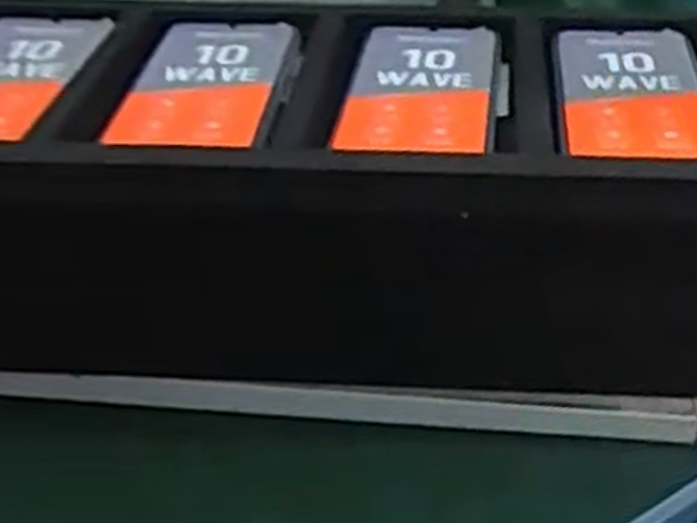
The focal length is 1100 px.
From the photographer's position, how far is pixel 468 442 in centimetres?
59.4

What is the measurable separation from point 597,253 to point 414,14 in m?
0.221

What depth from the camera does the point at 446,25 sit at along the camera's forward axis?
64.7 cm

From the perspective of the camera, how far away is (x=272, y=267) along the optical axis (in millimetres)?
544

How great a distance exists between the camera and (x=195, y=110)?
56.9cm

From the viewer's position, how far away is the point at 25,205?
1.712 ft

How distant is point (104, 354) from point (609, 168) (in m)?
0.296

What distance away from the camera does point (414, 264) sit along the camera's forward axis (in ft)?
1.746

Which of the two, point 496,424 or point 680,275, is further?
point 496,424

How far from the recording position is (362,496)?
0.560 metres

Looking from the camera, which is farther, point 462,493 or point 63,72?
point 63,72

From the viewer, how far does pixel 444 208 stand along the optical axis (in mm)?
494

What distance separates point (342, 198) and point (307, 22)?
0.666 feet

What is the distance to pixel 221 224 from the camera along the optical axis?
20.55 inches

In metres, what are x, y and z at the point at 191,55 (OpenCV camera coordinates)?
(-0.086, -0.114, 0.623)

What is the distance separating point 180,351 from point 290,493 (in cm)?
9.9

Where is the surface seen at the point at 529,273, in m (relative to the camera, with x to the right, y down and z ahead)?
(0.088, 0.006, 0.531)

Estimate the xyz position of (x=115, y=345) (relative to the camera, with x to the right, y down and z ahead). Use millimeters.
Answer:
(-126, 46, 609)

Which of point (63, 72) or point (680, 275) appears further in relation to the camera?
point (63, 72)

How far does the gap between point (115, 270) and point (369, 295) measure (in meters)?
0.126

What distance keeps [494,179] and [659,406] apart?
0.193 metres
